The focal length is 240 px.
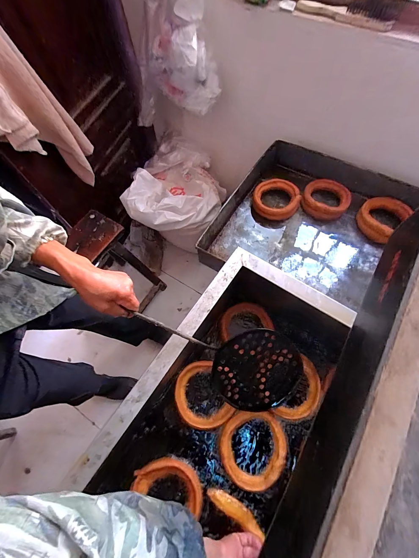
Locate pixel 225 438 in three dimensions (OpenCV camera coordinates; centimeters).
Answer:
(4.1, 39.7, 60.9)

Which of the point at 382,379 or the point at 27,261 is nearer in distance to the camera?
the point at 382,379

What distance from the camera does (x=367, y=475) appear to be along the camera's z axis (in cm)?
12.2

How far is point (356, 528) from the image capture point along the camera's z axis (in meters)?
0.115

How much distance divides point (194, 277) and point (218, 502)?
1055 mm

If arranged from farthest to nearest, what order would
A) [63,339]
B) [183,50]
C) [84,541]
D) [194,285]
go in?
[194,285] → [63,339] → [183,50] → [84,541]

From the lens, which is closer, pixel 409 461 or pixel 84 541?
pixel 409 461

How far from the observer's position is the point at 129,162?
1.442 metres

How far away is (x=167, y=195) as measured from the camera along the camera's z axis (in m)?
1.176

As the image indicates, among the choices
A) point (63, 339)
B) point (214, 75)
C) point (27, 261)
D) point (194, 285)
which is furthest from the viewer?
point (194, 285)

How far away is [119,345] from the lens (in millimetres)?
1301

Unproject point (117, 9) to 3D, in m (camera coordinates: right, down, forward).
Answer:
(-0.356, -1.049, 0.950)

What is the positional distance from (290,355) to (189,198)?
0.880 meters

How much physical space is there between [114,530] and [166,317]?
1.069m

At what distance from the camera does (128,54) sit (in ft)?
3.400

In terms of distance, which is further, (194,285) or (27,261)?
(194,285)

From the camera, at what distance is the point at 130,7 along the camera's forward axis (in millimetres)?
910

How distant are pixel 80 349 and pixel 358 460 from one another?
4.436 ft

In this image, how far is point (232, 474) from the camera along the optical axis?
0.580 m

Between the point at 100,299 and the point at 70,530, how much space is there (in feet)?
0.981

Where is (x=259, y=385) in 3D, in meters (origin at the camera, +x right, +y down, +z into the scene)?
(0.124, 0.264, 0.603)

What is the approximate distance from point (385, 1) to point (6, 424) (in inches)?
89.33

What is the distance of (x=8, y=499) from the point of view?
0.921ft
